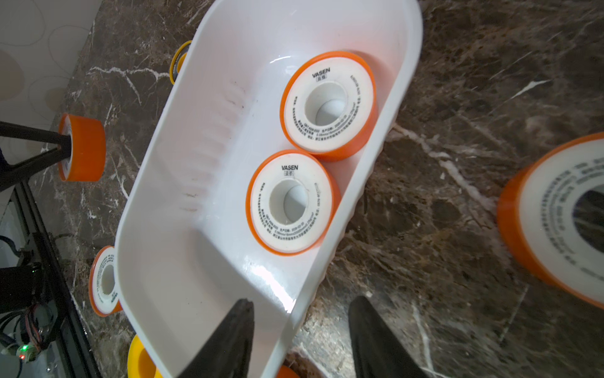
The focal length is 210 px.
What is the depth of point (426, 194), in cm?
14.1
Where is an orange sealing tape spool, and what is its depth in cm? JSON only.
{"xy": [328, 112], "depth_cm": 16.6}
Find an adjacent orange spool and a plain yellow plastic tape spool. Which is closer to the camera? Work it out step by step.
Adjacent orange spool: at (82, 167), depth: about 22.9 cm
Plain yellow plastic tape spool: at (143, 363), depth: about 20.0 cm
Depths: 20.0 < 22.9
Answer: plain yellow plastic tape spool
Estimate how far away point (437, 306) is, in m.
0.130
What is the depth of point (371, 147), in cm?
9.7
